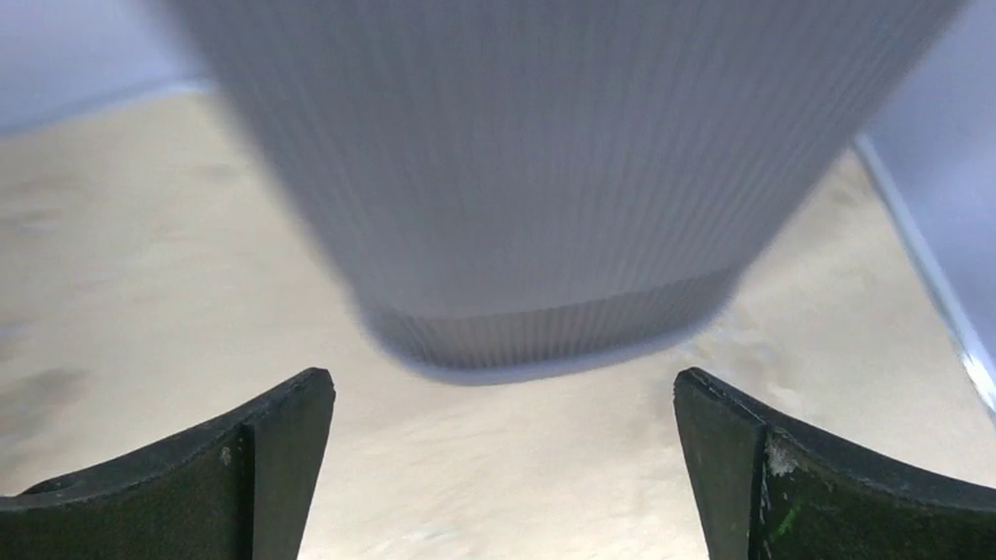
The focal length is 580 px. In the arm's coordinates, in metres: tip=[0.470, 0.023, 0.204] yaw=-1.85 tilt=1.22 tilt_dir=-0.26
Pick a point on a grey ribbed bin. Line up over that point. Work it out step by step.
Grey ribbed bin: at (559, 166)
Going straight down, the gripper lands at: (521, 451)
Error right in the picture ≈ 0.017 m
Error up in the picture ≈ 0.060 m
Picture right, in the arm's axes = (cos(yaw), sin(yaw)) = (cos(-1.85), sin(-1.85)) = (-0.276, -0.961)
Picture up, in the arm's axes = (-sin(yaw), cos(yaw)) = (0.961, -0.276)
Move = error right × picture right + error up × picture up = 0.017 × (-0.276, -0.961) + 0.060 × (0.961, -0.276) = (0.053, -0.033) m
New position = tip + move = (0.470, 0.023) + (0.053, -0.033) = (0.523, -0.010) m
Distance to move = √(0.053² + (-0.033)²) = 0.062 m
Lined up before moving (within 0.02 m)? 0.062 ≥ 0.02, so no
